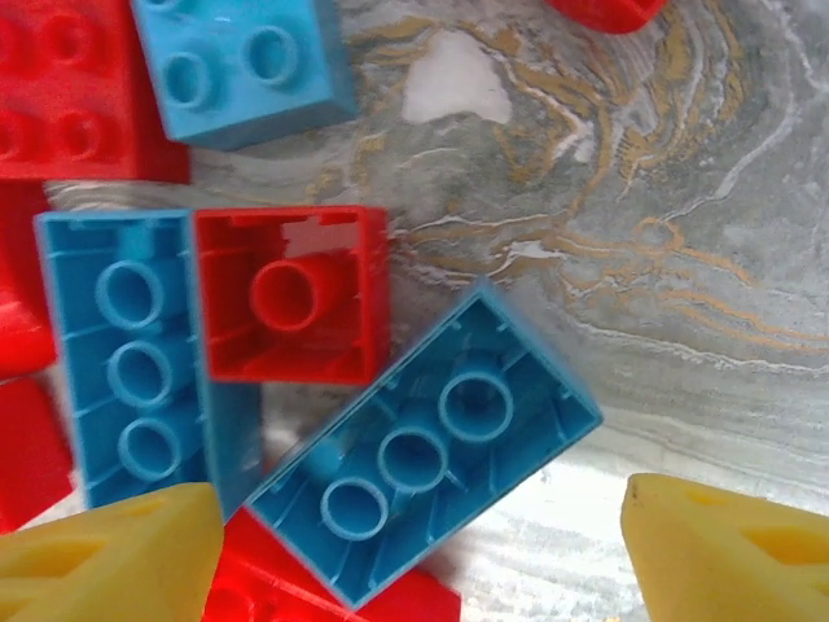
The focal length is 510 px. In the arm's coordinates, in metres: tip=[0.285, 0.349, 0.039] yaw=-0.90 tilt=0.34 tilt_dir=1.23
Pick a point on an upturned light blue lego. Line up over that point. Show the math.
Upturned light blue lego: at (428, 447)
Spot straight below the gripper: (424, 497)
Error right in the image ≈ 0.000 m
Error up in the image ≈ 0.008 m
Image right, in the arm's axes = (cos(yaw), sin(yaw)) = (cos(-0.90), sin(-0.90)) = (0.622, -0.783)
Image up, in the arm's axes = (-sin(yaw), cos(yaw)) = (0.783, 0.622)
Move = error right · image right + error up · image up = 0.000 · (0.622, -0.783) + 0.008 · (0.783, 0.622) = (0.006, 0.005) m
Goal = tip + move = (0.285, 0.349) + (0.006, 0.005) = (0.291, 0.354) m
Length of the move = √(0.006² + 0.005²) = 0.008 m
Lined up to begin with (within 0.02 m)? 0.008 < 0.02, so yes
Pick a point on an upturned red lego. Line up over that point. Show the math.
Upturned red lego: at (292, 296)
Spot straight below the gripper: (424, 497)
Error right in the image ≈ -0.025 m
Error up in the image ≈ 0.038 m
Image right, in the arm's axes = (cos(yaw), sin(yaw)) = (cos(-0.90), sin(-0.90)) = (0.622, -0.783)
Image up, in the arm's axes = (-sin(yaw), cos(yaw)) = (0.783, 0.622)
Move = error right · image right + error up · image up = -0.025 · (0.622, -0.783) + 0.038 · (0.783, 0.622) = (0.014, 0.043) m
Goal = tip + move = (0.285, 0.349) + (0.014, 0.043) = (0.299, 0.392) m
Length of the move = √(0.014² + 0.043²) = 0.045 m
Lined up to begin with (within 0.02 m)? 0.045 ≥ 0.02, so no
